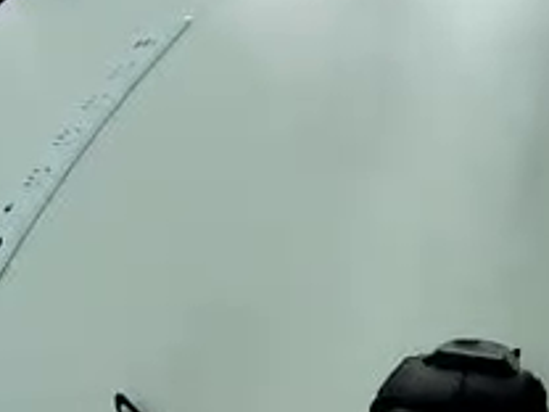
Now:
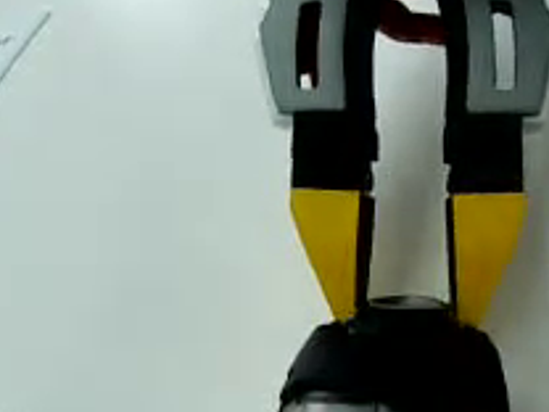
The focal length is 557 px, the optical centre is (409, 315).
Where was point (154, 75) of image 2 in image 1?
[291, 95]
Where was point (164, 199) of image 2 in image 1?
[291, 215]
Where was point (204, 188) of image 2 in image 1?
[329, 210]
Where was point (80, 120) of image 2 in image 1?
[218, 127]
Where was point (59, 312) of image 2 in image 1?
[182, 301]
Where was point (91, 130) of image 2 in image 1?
[227, 139]
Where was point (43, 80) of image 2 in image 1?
[184, 83]
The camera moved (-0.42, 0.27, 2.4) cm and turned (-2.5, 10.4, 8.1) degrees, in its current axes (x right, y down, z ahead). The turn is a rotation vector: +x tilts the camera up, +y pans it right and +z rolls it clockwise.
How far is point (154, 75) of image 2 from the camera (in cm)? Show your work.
Same point in image 1: (291, 95)
Lens distortion: too large to triangulate
Estimated depth ≈ 27.3 cm
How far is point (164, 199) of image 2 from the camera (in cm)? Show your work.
Same point in image 1: (291, 215)
Lens distortion: too large to triangulate
Estimated depth ≈ 22.5 cm
